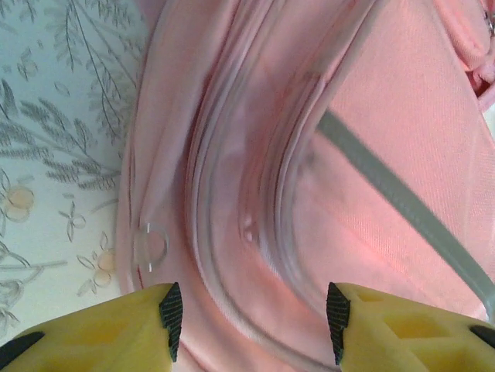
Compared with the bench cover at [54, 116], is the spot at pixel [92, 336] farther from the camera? No.
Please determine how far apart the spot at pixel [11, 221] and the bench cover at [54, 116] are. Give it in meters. 0.059 meters.
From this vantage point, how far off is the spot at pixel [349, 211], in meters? 0.161 meters.
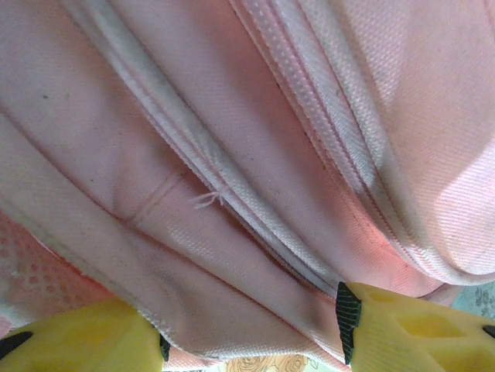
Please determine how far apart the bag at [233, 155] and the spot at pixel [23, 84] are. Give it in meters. 0.048 meters.
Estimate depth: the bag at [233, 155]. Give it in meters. 0.073 meters.
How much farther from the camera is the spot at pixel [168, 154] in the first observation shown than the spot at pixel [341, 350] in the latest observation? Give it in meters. 0.048 meters.
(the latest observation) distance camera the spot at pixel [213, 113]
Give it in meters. 0.069 meters.
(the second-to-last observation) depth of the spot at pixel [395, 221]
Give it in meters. 0.168 meters.
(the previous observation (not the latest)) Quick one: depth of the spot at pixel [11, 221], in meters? 0.152 meters.
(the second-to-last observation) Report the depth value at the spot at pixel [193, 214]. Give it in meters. 0.152 meters.
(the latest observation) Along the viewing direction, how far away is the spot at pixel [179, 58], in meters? 0.063 meters.
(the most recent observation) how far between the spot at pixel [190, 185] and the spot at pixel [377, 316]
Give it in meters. 0.055 meters.
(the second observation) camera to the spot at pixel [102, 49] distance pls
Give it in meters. 0.062 meters.
